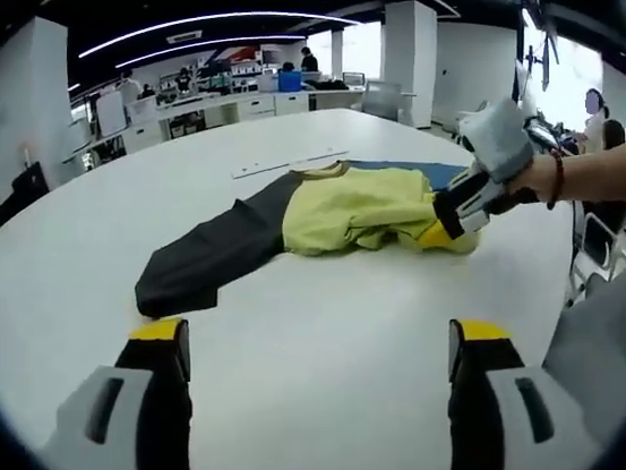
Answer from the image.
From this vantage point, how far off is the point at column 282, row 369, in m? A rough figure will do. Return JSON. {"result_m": 0.18}
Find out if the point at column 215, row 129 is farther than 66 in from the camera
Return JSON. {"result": false}
